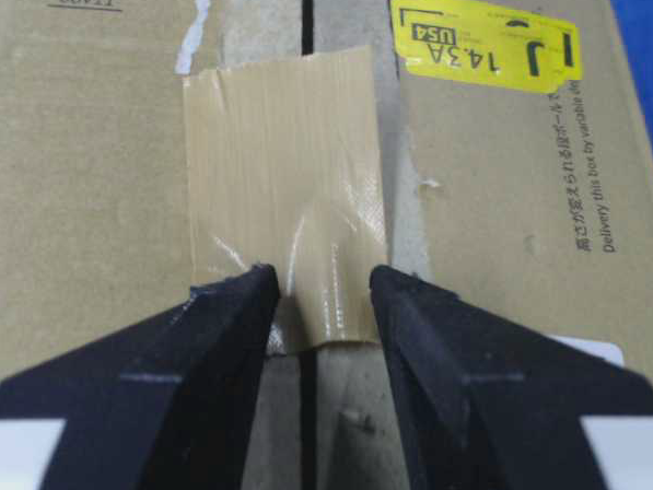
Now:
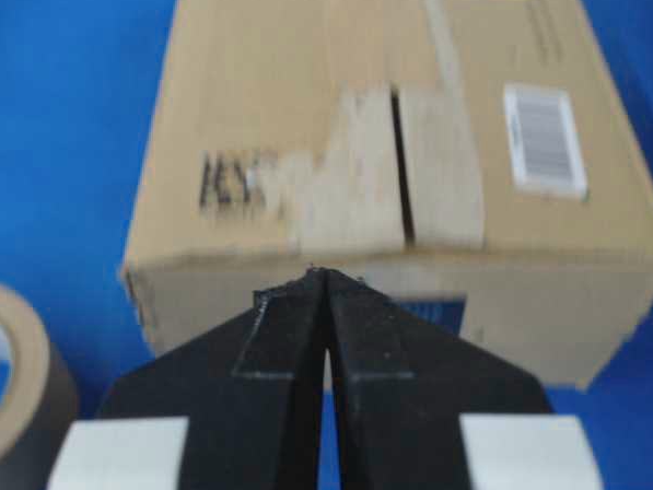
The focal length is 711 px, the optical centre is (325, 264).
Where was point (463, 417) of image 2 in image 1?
on the gripper
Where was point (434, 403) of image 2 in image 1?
on the gripper
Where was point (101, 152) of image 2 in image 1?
out of view
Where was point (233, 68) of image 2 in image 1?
[11, 261]
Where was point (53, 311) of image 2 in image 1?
out of view
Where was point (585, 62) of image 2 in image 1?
[647, 263]
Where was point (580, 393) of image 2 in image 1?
out of view
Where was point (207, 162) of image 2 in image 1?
out of view
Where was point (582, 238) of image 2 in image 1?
out of view
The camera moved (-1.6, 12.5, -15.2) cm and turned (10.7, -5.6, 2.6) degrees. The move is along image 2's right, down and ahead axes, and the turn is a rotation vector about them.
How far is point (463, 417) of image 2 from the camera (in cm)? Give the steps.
Same point in image 1: it moves with the camera, so can't triangulate
Depth by eye ≈ 8.6 cm
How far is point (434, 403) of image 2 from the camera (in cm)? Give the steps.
Same point in image 1: it moves with the camera, so can't triangulate
Depth by eye ≈ 9.0 cm
